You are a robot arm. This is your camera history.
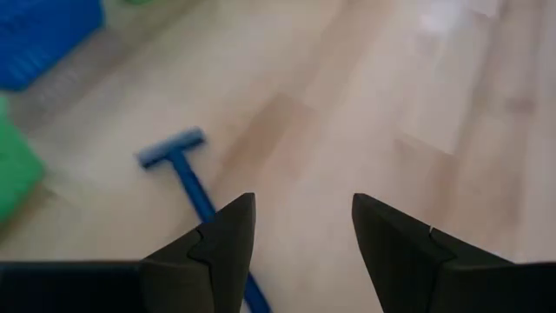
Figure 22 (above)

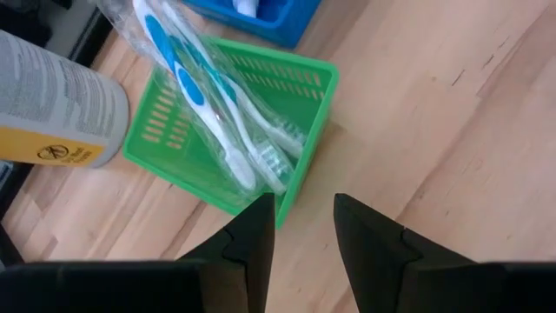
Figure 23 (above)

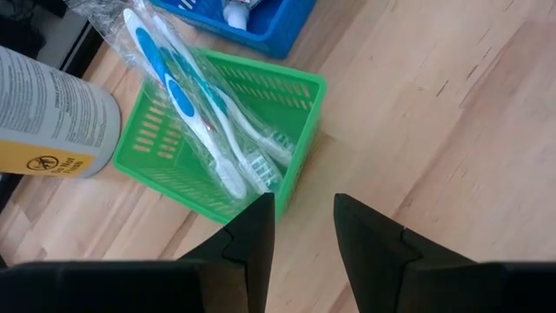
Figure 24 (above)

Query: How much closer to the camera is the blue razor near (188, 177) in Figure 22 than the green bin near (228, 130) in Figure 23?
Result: 49 mm.
